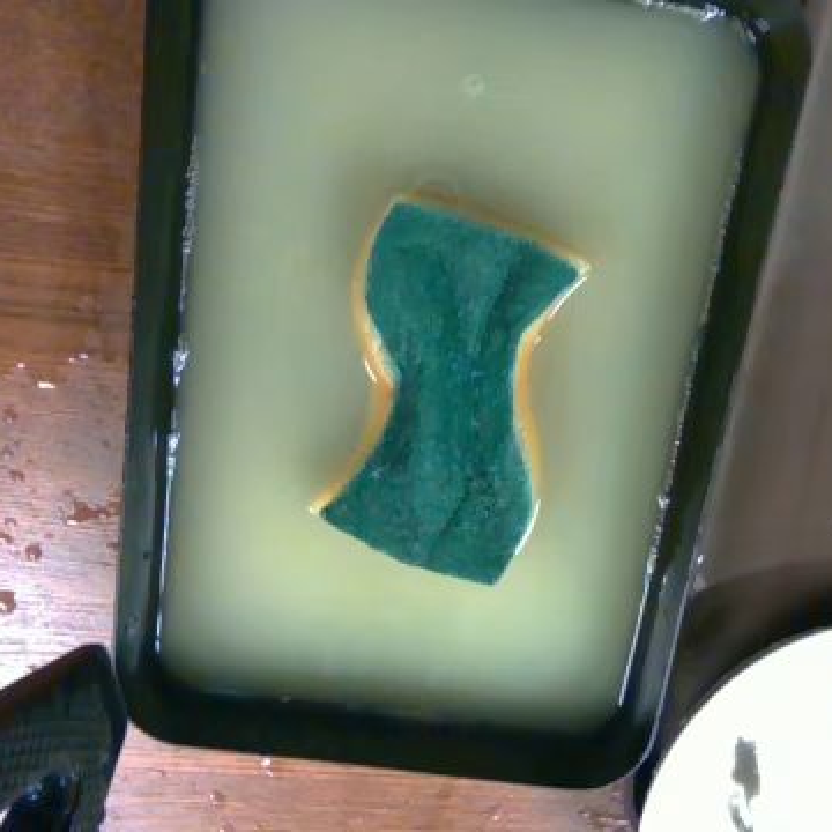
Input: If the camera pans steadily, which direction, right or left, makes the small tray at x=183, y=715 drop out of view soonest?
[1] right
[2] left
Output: 1
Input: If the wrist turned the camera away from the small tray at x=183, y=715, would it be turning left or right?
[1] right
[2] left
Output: 1
